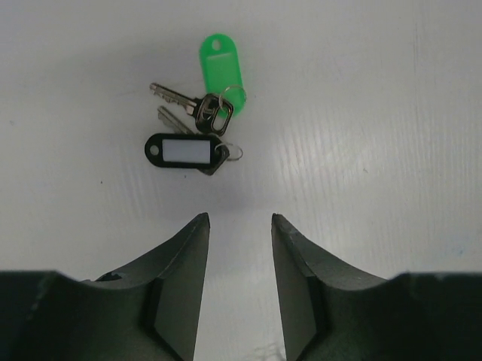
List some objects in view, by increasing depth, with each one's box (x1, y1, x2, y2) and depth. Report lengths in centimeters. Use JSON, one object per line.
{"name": "green key tag", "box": [200, 34, 246, 115], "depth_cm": 17.5}
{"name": "silver metal key", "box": [150, 83, 233, 136], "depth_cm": 18.1}
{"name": "silver metal key", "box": [158, 106, 230, 175], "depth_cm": 18.4}
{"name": "black key tag", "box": [145, 133, 230, 175], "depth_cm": 18.7}

